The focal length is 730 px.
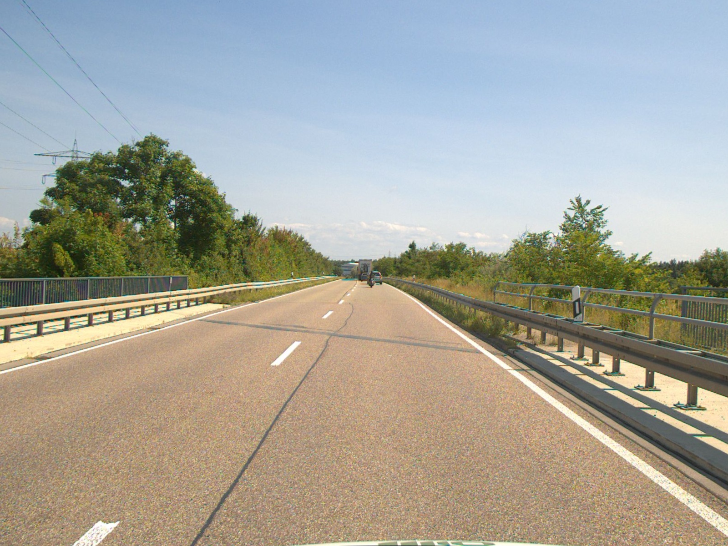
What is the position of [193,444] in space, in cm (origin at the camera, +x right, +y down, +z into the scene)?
(-150, 144, 656)

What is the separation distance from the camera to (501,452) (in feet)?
21.0

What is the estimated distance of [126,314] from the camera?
74.3ft

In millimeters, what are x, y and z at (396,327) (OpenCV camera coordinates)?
(913, 1483, 20906)

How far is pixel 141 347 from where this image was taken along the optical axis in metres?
14.9

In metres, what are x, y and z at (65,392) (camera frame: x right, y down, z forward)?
(-3.68, 1.41, 9.24)

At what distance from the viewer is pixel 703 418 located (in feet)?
24.3

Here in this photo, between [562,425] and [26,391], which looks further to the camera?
[26,391]

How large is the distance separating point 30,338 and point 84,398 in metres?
6.92

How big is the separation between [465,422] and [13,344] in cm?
978

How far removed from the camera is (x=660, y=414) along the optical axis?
7.74 metres

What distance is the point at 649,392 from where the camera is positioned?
30.0 feet

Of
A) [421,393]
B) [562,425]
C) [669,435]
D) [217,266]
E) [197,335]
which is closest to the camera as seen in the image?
[669,435]

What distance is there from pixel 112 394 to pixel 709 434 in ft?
22.3

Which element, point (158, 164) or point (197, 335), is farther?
point (158, 164)

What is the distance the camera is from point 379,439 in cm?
679

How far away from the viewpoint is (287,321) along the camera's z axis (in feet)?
74.3

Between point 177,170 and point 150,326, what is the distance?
25.1 m

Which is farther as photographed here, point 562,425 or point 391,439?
point 562,425

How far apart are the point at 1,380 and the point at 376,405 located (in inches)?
217

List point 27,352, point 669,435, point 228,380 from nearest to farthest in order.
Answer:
point 669,435, point 228,380, point 27,352

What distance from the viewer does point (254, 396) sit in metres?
9.10

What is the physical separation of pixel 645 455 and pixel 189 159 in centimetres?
3975
